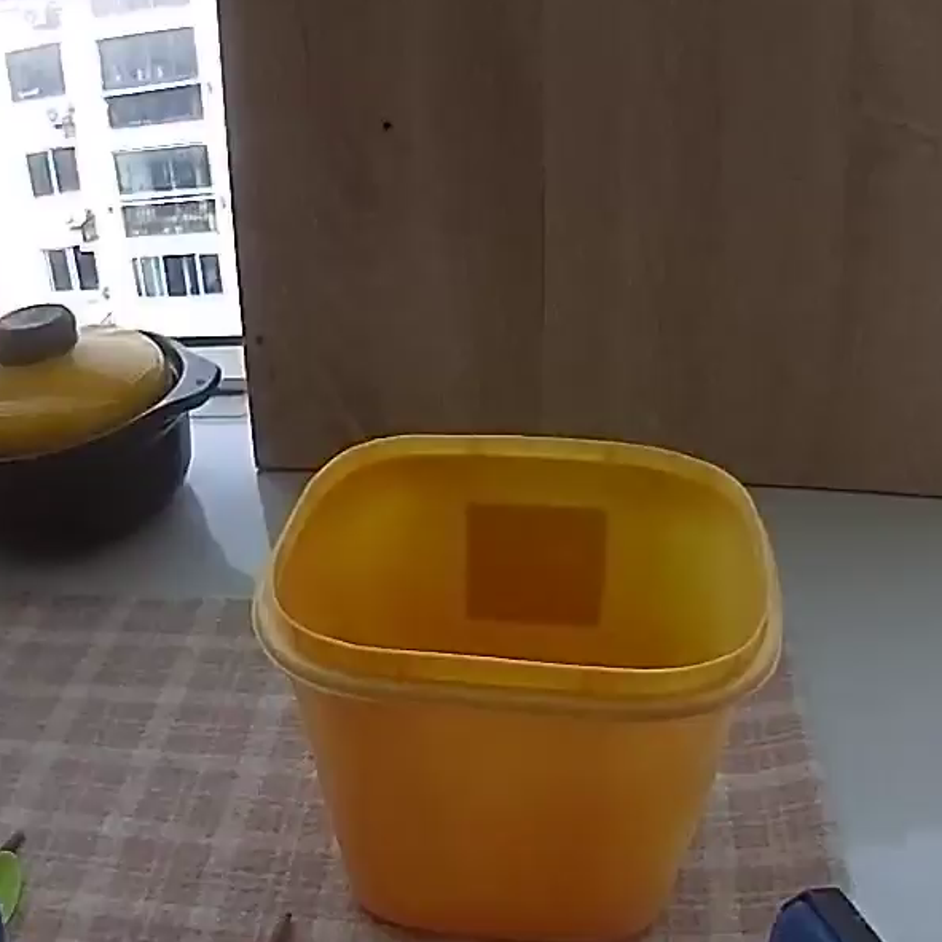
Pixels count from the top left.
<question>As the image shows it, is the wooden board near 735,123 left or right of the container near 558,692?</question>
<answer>right</answer>
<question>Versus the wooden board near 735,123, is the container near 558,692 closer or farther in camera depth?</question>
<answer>closer</answer>
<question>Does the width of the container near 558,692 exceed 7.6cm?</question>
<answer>Yep</answer>
